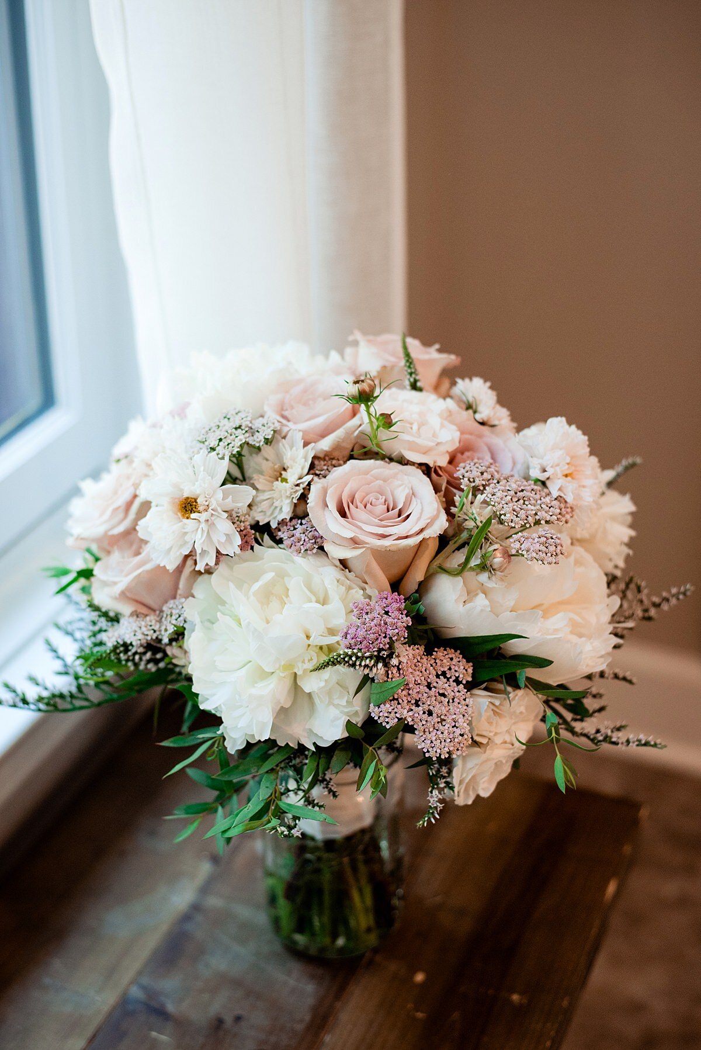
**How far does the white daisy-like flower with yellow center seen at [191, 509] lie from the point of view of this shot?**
The scene depth at the white daisy-like flower with yellow center seen at [191, 509] is 888 mm.

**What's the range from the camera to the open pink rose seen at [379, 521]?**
In this image, the depth of the open pink rose seen at [379, 521] is roughly 848 mm.

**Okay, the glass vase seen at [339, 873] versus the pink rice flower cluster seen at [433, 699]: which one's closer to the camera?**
Of the glass vase seen at [339, 873] and the pink rice flower cluster seen at [433, 699], the shallower in depth is the pink rice flower cluster.

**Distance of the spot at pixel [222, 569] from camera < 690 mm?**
no

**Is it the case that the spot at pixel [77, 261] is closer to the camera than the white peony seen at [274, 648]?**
no

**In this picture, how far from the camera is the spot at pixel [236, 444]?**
From the viewpoint of this photo, the spot at pixel [236, 444] is 892 mm away.

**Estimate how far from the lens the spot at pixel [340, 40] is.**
From where the picture was taken, the spot at pixel [340, 40] is about 1082 mm away.

